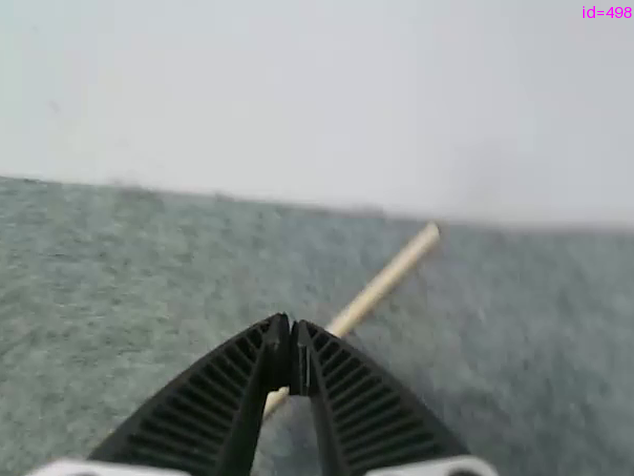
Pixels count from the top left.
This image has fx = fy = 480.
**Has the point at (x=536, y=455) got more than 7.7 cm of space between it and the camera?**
Yes

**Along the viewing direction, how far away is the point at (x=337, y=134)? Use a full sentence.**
The point at (x=337, y=134) lies at roughly 22.4 cm from the camera.

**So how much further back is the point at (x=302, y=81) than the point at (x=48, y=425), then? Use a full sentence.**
The camera's distance to the point at (x=302, y=81) is greater than its distance to the point at (x=48, y=425) by 4.5 cm.

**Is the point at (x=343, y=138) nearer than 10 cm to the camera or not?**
No

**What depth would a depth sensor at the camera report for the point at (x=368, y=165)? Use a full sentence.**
The distance from the camera to the point at (x=368, y=165) is 23.1 cm.

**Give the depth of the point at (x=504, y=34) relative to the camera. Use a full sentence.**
The z-distance from the camera to the point at (x=504, y=34) is 18.8 cm.

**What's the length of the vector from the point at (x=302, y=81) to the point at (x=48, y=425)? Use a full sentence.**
Measured in 3D, the distance from the point at (x=302, y=81) to the point at (x=48, y=425) is 16.5 cm.

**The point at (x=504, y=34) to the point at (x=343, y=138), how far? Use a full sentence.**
Measured in 3D, the distance from the point at (x=504, y=34) to the point at (x=343, y=138) is 7.8 cm.

